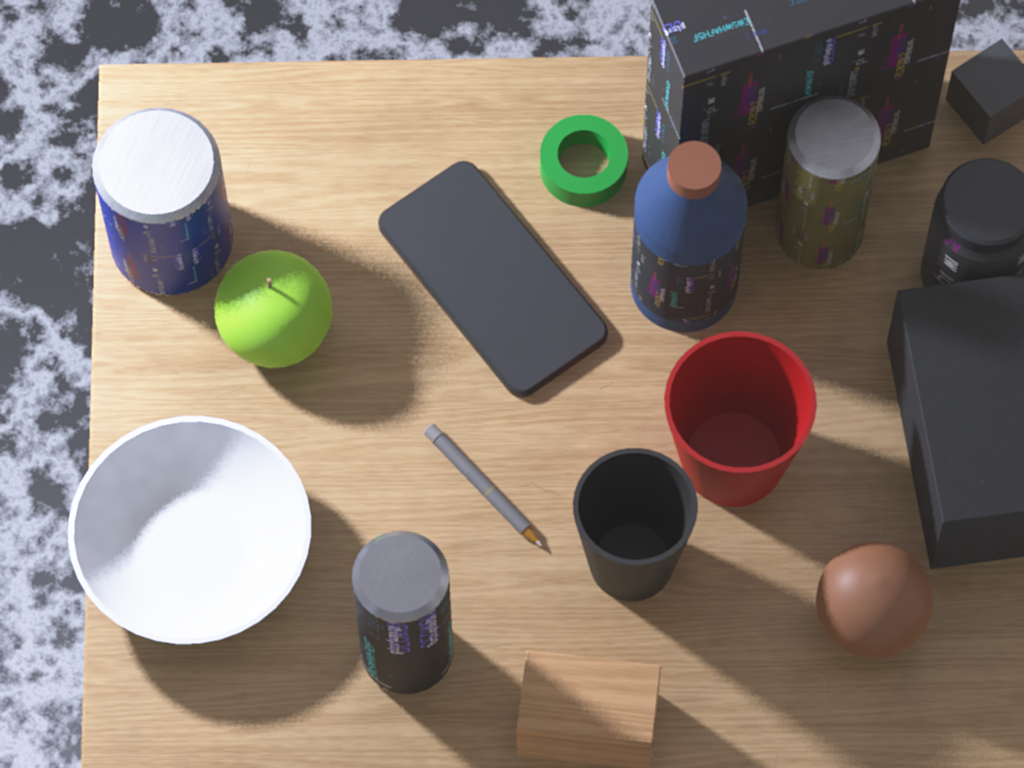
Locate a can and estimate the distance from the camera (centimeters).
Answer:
[163, 200], 227.2 centimeters

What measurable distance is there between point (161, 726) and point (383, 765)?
0.424ft

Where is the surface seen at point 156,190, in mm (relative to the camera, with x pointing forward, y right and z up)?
(2274, -204, 111)

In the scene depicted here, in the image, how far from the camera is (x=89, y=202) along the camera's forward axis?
3.402 meters

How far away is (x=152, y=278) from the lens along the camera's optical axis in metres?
2.344

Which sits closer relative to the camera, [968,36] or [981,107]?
[981,107]

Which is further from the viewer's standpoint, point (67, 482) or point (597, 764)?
point (67, 482)

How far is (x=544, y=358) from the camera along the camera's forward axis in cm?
234.4

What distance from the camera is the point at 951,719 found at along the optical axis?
226.6 centimetres

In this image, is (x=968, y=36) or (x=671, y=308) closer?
(x=671, y=308)

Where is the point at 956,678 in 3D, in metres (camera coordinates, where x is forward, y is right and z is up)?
(2.275, 0.255, -0.169)

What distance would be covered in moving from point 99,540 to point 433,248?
0.269 m

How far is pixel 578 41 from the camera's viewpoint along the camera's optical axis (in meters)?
3.460

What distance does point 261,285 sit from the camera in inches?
90.64

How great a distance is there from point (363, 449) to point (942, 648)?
1.172 ft

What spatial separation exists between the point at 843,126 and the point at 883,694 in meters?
0.326

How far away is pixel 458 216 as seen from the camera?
7.807ft

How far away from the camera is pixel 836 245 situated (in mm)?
2339
